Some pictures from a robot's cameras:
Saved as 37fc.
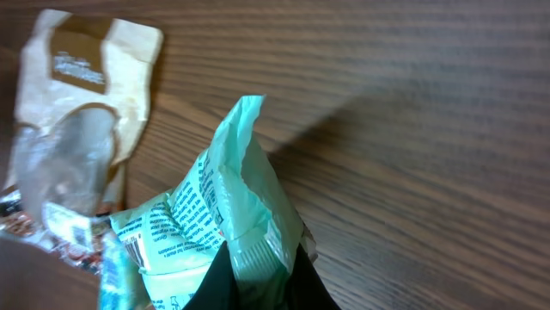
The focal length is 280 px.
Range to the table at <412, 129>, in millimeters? 162 mm.
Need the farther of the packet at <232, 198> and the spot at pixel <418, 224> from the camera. The spot at pixel <418, 224>.
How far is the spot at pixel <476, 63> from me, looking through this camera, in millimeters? 148 mm.
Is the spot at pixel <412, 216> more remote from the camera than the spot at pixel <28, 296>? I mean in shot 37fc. No.
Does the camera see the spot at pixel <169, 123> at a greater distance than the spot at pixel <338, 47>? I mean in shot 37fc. Yes.
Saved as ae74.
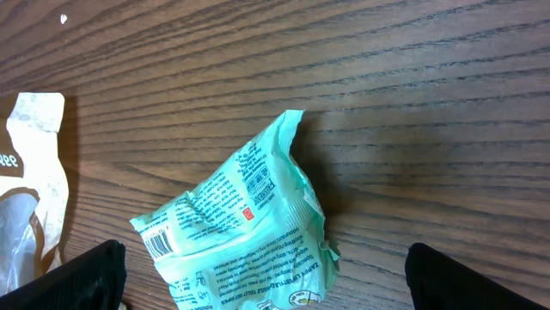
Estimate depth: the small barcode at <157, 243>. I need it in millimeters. 140 mm.
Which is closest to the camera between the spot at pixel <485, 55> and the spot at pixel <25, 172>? The spot at pixel <485, 55>.
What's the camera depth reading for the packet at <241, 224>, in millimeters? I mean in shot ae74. 120 mm.
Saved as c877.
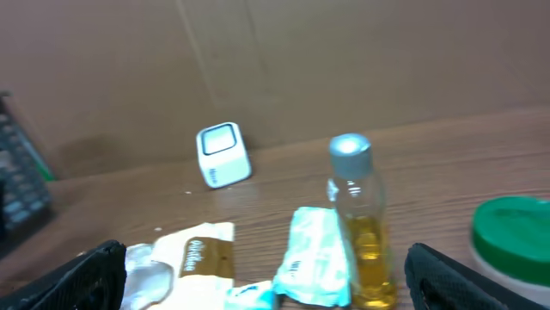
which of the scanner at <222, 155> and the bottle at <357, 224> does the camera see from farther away The scanner.
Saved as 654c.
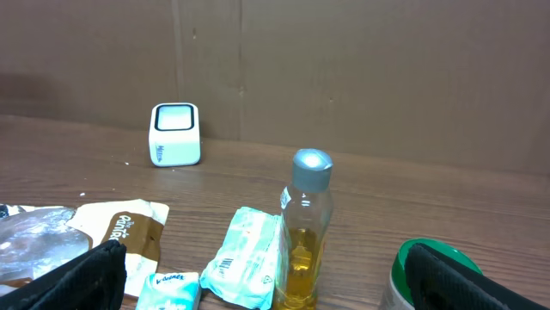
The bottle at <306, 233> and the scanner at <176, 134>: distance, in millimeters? 362 mm.
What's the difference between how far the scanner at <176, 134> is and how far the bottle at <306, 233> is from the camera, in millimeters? 285 mm.
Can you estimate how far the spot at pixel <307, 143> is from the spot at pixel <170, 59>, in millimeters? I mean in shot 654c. 350 mm.
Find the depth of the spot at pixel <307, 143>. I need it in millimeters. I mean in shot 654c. 625 mm.
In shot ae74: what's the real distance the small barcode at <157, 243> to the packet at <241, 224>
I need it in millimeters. 51 mm.
